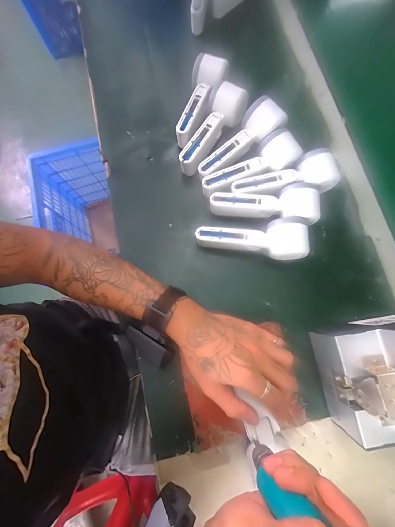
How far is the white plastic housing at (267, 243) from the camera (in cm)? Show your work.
Endpoints: (196, 239), (309, 239)
Actual size ≈ 17.5 cm
Size in pixels = 309 - 196 = 113 px
Focal length ≈ 240 px
Distance from the camera = focal length · actual size / size in pixels = 240 · 17.5 / 113 = 37.2 cm
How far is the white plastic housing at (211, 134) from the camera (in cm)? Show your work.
Endpoints: (239, 87), (187, 175)
Actual size ≈ 17.4 cm
Size in pixels = √((239 - 187)² + (175 - 87)²) = 102 px
Distance from the camera = focal length · actual size / size in pixels = 240 · 17.4 / 102 = 40.9 cm
